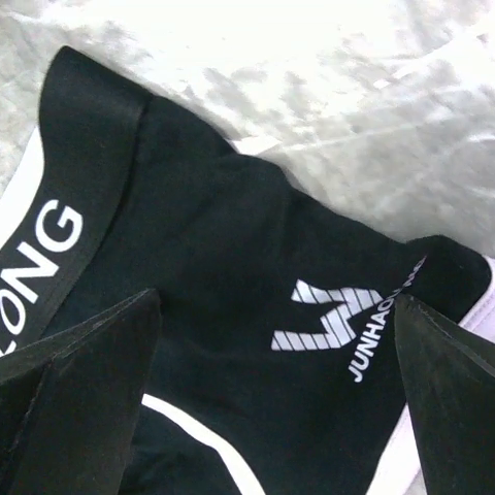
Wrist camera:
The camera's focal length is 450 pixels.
> As a diptych made by cutting this image in two, which panel omits the underwear at x=138, y=208, right or left?
right
> If this photo were printed and then turned round through a full circle, which side would the underwear at x=138, y=208 be on, right or left?
left
